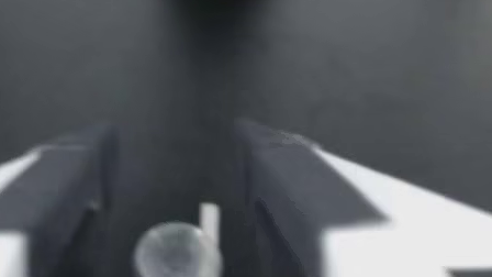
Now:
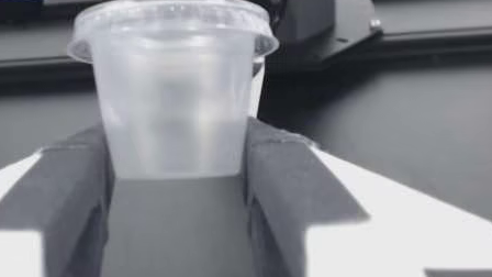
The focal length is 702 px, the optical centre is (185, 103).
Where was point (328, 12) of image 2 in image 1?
out of view
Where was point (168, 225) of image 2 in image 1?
[129, 81]
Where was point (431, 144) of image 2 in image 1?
[348, 28]
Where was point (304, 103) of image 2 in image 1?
out of view
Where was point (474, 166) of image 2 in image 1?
[378, 51]
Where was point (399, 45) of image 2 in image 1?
out of view
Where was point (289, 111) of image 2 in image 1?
out of view
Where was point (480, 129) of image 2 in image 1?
[389, 18]
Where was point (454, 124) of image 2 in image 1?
[369, 12]
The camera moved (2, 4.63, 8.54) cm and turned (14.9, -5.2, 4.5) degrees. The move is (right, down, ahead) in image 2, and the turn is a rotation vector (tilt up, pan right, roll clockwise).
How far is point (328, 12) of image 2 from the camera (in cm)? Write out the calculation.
Same point in image 1: out of view, so can't triangulate
Depth ~ 61.0 cm
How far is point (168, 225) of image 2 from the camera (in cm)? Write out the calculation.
Same point in image 1: (129, 81)
Lens distortion: small
With the camera's turn undone = (129, 81) rotated by (-14.9, 5.2, -4.5) degrees = (198, 268)
Disparity in y = 268 - 225 = 43 px
Pixels from centre = 268 - 103 = 165 px
Depth = (focal length * move down - pixels from centre * move ahead) / disparity = (702 * 4.63 - 165 * 8.54) / 43 = (3250.26 - 1409.1) / 43 = 1841.16 / 43 = 42.8 cm
